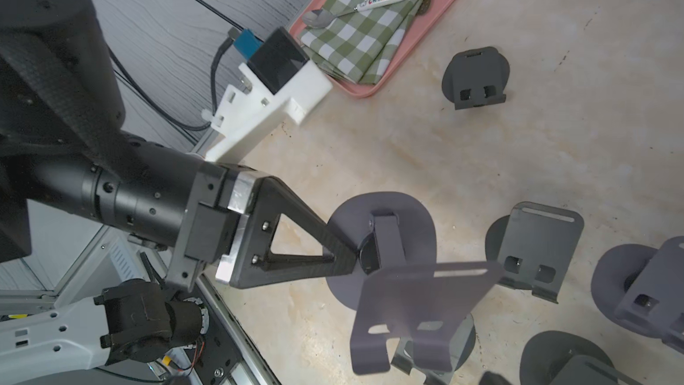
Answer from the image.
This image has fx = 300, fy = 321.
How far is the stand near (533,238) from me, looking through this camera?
About 288 millimeters.
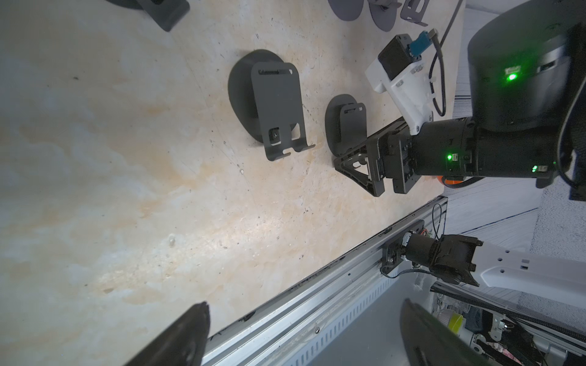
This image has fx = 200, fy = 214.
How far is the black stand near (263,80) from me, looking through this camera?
About 190 millimeters.
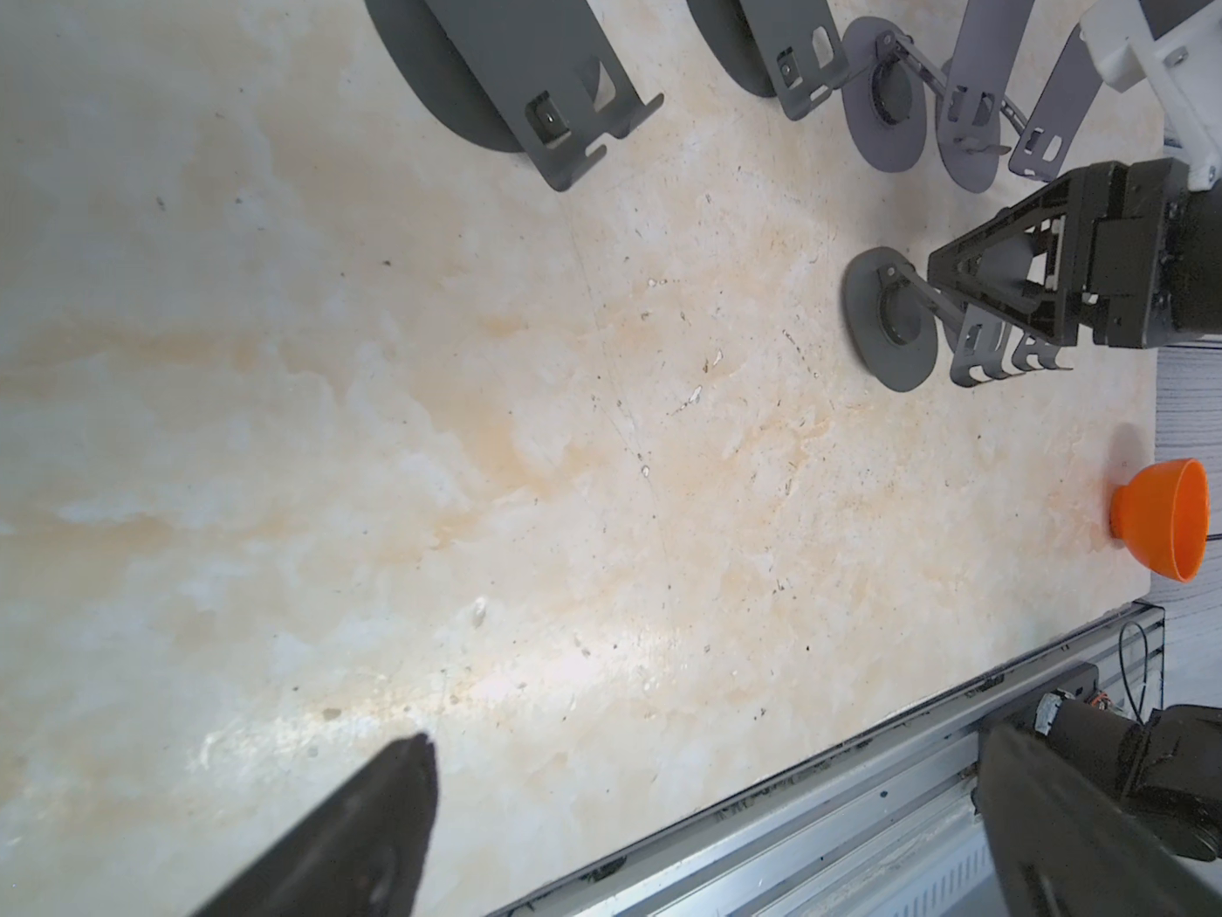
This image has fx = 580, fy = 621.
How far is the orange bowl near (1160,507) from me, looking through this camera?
About 540 millimeters.
